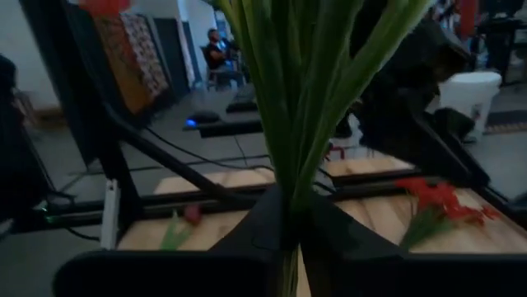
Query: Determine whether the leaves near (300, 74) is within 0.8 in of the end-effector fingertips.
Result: No
